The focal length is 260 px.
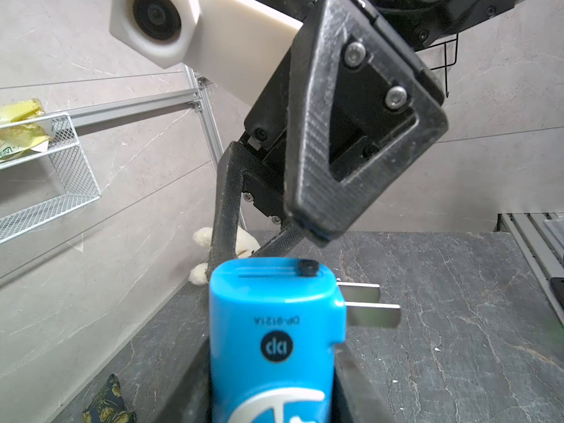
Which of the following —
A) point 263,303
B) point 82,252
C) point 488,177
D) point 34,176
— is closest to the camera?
point 263,303

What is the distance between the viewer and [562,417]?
30.4cm

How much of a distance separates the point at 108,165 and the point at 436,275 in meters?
0.70

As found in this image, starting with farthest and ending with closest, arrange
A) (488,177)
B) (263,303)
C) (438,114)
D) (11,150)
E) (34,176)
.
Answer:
(488,177), (34,176), (11,150), (438,114), (263,303)

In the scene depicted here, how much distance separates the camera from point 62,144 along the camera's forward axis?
41.3 cm

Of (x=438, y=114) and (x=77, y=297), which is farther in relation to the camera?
(x=77, y=297)

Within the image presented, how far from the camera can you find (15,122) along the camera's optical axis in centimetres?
34.5

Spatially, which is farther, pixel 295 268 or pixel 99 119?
pixel 99 119

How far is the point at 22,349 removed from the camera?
1.393 feet

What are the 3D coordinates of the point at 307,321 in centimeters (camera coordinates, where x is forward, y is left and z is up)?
(6.9, -0.6, -2.6)

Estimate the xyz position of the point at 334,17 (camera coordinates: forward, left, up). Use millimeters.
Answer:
(86, -17, 60)

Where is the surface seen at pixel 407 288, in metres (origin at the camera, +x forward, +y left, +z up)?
(0.508, -0.233, -0.133)

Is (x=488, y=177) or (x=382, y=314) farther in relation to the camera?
(x=488, y=177)

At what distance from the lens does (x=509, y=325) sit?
0.41 metres

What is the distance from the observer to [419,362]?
1.269ft

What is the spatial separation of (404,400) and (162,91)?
2.575ft

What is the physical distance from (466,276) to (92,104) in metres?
0.80

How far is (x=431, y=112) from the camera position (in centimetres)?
10.0

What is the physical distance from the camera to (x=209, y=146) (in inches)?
33.13

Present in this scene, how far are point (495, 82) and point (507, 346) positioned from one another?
0.47 metres

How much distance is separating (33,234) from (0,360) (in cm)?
18.4

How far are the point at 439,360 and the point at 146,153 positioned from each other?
27.38 inches

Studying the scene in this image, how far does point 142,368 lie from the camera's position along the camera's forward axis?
484 mm
